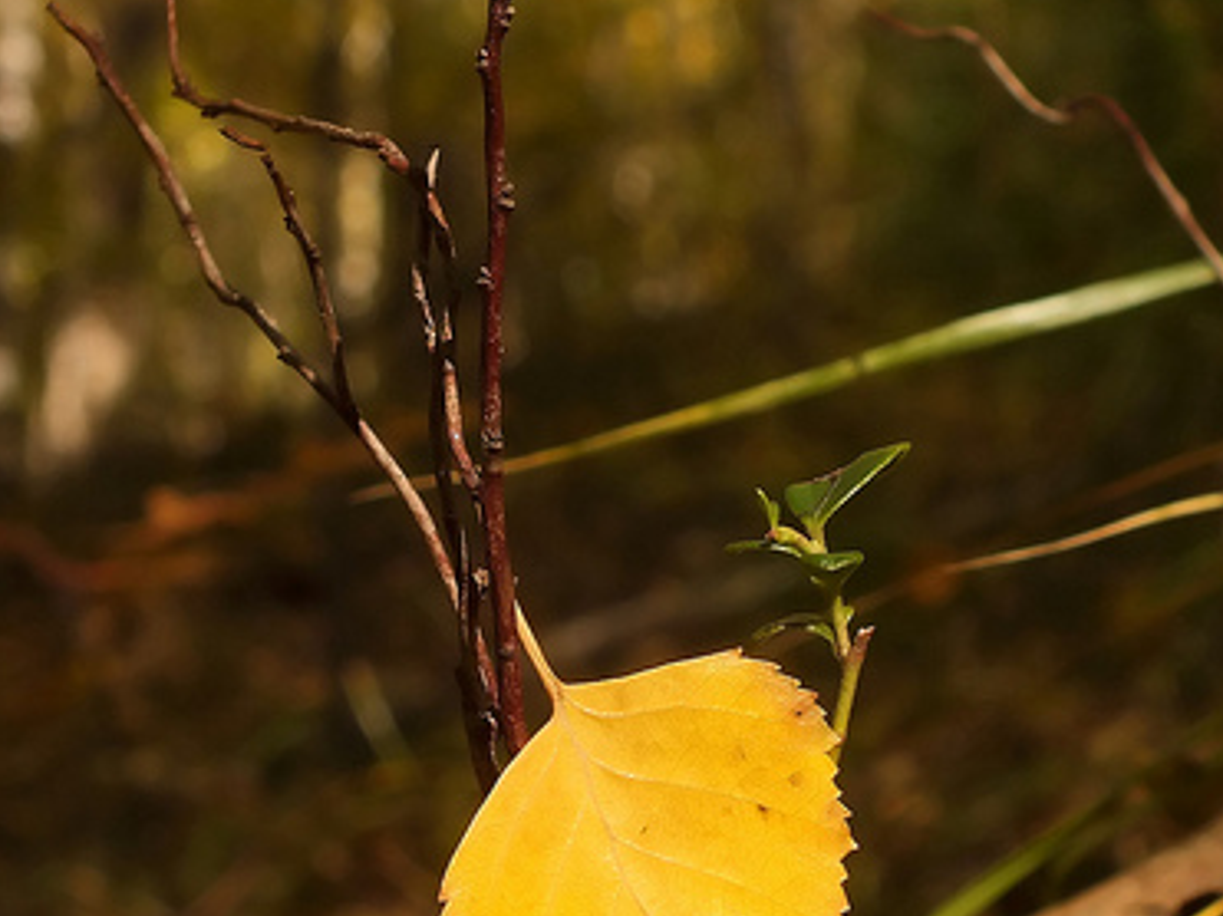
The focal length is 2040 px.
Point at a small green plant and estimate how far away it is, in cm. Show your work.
Pixel: (825, 565)
Edges: (822, 476), (838, 746)
Span in pixels = √((838 - 822)² + (746 - 476)²) = 270 px
Actual span ≈ 2.4 cm
Distance = focal length × actual span / span in pixels = 2040 × 2.4 / 270 = 18.1 cm
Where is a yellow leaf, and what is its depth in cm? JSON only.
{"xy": [657, 891], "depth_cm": 18.3}
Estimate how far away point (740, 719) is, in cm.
18.1
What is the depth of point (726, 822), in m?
0.18
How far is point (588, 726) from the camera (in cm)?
18.7
